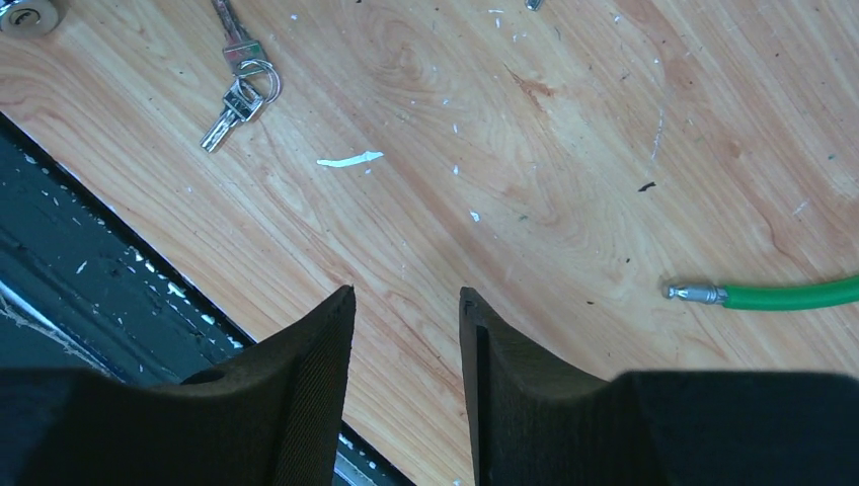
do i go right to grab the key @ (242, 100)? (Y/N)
N
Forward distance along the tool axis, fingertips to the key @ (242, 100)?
11.0 cm
